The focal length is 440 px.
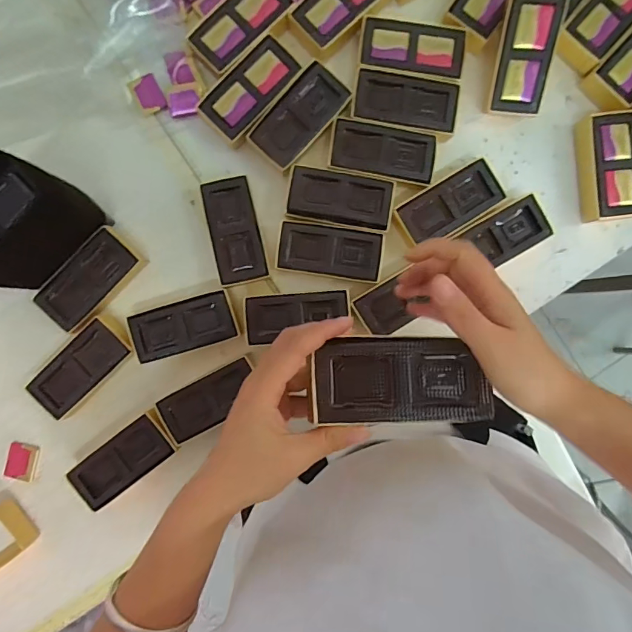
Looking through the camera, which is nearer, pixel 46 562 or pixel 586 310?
pixel 46 562

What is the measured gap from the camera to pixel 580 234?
0.510 m

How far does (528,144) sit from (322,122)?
243 millimetres

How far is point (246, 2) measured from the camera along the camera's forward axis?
46.5 centimetres

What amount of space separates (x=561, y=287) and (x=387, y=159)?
0.833 ft

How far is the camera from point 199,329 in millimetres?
484

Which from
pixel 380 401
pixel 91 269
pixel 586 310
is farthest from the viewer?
pixel 586 310

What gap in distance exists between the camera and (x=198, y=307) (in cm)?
48.2

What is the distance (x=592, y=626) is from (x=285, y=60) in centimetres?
51.6

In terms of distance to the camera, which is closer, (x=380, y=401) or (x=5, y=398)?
(x=380, y=401)

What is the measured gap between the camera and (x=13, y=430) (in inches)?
19.97

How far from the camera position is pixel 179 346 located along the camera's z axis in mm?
486

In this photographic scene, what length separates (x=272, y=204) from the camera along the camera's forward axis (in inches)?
19.50

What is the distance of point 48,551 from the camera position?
0.501 metres

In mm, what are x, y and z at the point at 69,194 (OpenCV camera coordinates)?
(-242, -120, 427)

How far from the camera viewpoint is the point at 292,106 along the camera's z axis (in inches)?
18.41

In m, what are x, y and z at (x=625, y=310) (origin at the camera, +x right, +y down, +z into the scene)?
(0.870, -0.016, 1.221)

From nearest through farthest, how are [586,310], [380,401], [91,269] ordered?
1. [380,401]
2. [91,269]
3. [586,310]

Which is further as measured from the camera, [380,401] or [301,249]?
[301,249]

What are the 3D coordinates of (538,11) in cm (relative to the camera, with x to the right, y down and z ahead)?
(22.5, -30.9, 43.6)

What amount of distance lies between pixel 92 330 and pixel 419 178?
15.47 inches

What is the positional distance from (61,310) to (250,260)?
210mm

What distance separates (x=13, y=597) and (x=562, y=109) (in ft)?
2.784
